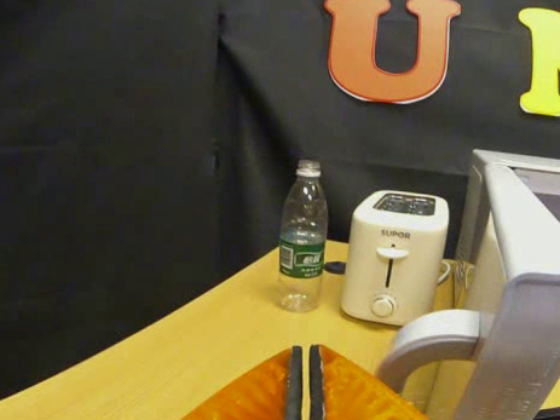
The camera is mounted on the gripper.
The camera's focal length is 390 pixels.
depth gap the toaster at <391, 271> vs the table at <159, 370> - 84mm
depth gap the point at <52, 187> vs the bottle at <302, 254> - 161mm
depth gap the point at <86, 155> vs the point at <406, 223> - 239mm
